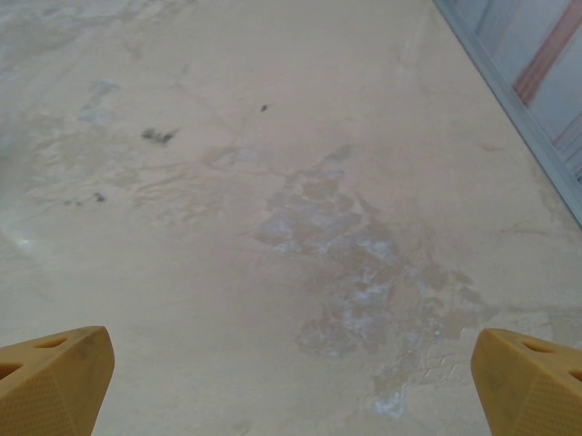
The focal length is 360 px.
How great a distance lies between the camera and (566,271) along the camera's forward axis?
0.25 m

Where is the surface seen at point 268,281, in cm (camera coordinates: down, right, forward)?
(4.6, -1.4, 25.0)

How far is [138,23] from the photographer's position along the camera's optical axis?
41.0cm

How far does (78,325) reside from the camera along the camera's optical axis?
0.776ft

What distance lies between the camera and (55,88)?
1.166 feet

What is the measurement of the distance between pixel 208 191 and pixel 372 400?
190 millimetres

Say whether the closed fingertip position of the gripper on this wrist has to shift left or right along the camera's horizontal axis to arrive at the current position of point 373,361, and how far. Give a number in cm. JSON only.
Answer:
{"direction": "right", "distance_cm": 5.2}

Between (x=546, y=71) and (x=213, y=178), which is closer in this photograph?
(x=213, y=178)

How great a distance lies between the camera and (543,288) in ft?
0.80

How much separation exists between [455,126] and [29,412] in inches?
13.49

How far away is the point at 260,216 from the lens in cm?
27.7

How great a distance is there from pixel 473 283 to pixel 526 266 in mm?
43

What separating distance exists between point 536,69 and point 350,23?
202 mm

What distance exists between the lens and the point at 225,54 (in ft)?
1.24

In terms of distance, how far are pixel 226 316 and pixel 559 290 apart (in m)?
0.23

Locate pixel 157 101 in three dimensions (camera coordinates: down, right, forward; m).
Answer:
(-0.111, -0.126, 0.344)

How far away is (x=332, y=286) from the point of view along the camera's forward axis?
0.811 ft

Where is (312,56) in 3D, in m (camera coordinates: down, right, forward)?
(-0.166, 0.025, 0.373)

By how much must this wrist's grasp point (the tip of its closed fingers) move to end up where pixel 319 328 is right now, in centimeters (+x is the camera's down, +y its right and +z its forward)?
(4.0, 1.9, 14.0)

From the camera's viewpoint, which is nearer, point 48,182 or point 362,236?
point 362,236

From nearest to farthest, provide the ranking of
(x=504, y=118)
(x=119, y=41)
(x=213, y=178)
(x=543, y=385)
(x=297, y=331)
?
1. (x=543, y=385)
2. (x=297, y=331)
3. (x=213, y=178)
4. (x=504, y=118)
5. (x=119, y=41)

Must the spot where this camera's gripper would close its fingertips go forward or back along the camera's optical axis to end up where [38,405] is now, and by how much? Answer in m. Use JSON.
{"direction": "back", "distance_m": 0.024}

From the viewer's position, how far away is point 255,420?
0.680 feet

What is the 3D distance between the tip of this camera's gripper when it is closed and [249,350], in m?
0.14

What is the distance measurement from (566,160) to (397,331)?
0.26 meters

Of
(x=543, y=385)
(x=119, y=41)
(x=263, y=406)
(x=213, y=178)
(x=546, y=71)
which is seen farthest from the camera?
(x=119, y=41)

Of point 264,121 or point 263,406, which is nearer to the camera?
point 263,406
